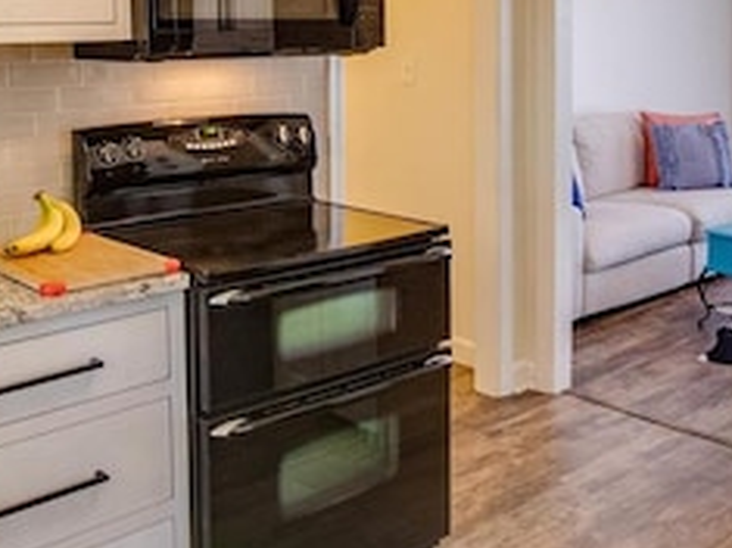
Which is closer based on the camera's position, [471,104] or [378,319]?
[378,319]

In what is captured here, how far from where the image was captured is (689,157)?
232 inches

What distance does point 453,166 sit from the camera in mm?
4075

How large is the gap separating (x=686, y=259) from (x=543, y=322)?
1.73 m

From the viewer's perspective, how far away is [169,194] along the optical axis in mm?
2758

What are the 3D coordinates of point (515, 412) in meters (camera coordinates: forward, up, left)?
(3.95, -0.50, -0.55)

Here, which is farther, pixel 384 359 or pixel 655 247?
pixel 655 247

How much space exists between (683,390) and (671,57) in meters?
3.26

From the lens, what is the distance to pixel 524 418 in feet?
12.8

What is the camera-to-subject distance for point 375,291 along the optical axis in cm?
254

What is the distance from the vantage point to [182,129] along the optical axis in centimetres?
276

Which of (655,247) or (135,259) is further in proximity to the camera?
(655,247)

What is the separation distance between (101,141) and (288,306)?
27.1 inches

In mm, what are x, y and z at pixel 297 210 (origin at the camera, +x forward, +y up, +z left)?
(2925, 187, 196)

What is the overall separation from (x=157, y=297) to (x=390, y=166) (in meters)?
2.27

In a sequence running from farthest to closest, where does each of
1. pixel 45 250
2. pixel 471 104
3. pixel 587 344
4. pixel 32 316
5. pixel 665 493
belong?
pixel 587 344 > pixel 471 104 > pixel 665 493 > pixel 45 250 > pixel 32 316

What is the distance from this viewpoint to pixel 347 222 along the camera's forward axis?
2.74m

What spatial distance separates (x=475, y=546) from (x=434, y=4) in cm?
206

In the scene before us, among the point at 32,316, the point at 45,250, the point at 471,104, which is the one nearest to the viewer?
the point at 32,316

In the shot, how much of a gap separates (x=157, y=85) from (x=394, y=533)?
4.35 ft

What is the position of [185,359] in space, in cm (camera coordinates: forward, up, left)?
(227, -18, 39)

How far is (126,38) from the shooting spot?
7.74ft

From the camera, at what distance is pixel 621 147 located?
19.2 ft
